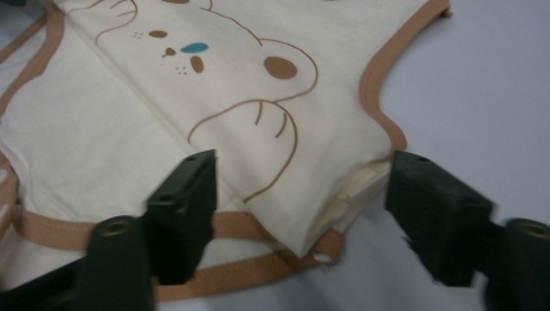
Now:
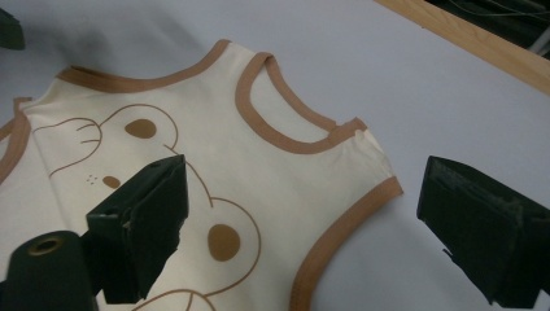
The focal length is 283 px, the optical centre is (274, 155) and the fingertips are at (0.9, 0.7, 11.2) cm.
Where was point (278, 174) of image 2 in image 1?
[320, 16]
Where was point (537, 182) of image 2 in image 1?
out of view
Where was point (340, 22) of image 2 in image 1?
out of view
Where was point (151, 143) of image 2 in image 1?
[187, 6]
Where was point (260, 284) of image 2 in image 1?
[325, 93]
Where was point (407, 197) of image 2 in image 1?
[456, 18]
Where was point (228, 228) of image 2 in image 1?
[282, 59]
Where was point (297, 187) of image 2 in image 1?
[342, 23]
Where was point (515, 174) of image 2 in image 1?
out of view
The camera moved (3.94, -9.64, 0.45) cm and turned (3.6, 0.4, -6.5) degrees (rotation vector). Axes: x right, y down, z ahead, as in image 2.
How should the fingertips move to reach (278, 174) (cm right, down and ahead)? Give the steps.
Match in image 1: (320, 16)
Lens distortion: small
Without the rotation = (320, 16) rotated by (-3.6, -0.4, 6.5) degrees = (331, 43)
Parallax in y = 43 - 174 = -131 px
Pixels from centre = 43 - 155 = -112 px
Depth = (focal length · move down - pixels from centre · move ahead) / parallax = (283 · (-9.64) - (-112) · 0.45) / (-131) = (-2728.12 - (-50.4)) / (-131) = -2677.72 / (-131) = 20.4 cm
Right of the camera = (x - centre x) · depth / focal length = (278 - 274) · 20.4 / 283 = 0.3 cm
Down from the camera = (y - centre y) · depth / focal length = (174 - 155) · 20.4 / 283 = 1.4 cm
Offset = (right, down, depth) - fingertips = (0.3, 1.4, 20.4) - (0.9, 0.7, 11.2) = (-0.6, 0.7, 9.2) cm
Would the fingertips close on that exact spot? no
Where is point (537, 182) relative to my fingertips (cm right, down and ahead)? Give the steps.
Match in image 1: out of view, so can't triangulate
Depth by eye ≈ 20.6 cm
Right of the camera ≈ 19.3 cm
Down from the camera ≈ 2.0 cm
Offset = (right, down, depth) - fingertips = (19.3, 2.0, 20.6) - (0.9, 0.7, 11.2) = (18.4, 1.3, 9.4) cm
Would the fingertips close on that exact spot? no
